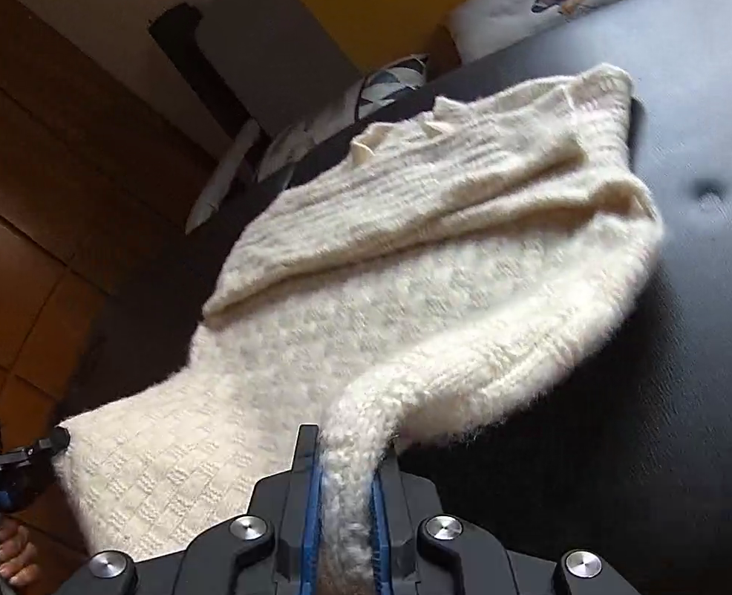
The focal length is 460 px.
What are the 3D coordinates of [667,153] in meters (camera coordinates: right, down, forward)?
(0.199, -0.096, 0.243)

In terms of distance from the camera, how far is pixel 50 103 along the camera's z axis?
1.216 meters

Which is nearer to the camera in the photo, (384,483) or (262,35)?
(384,483)

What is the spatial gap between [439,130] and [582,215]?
0.584 ft

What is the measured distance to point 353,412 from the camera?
0.362 ft

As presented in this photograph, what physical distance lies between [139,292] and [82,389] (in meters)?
0.262

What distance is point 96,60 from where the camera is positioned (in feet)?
4.446

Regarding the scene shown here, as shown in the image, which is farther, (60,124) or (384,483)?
(60,124)

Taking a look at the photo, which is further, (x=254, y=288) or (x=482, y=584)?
(x=254, y=288)

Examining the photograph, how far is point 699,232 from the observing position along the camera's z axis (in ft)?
0.661

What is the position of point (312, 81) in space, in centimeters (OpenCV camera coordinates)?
(-13.0, -56.1, 108.6)

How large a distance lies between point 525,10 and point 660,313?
69.4cm

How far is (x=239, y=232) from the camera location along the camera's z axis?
2.204 ft

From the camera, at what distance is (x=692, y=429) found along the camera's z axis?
0.512ft

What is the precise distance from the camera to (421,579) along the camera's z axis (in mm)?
68

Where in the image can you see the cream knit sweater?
[416,257]

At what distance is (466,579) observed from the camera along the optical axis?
0.062m

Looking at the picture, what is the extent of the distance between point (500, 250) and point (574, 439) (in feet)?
0.398
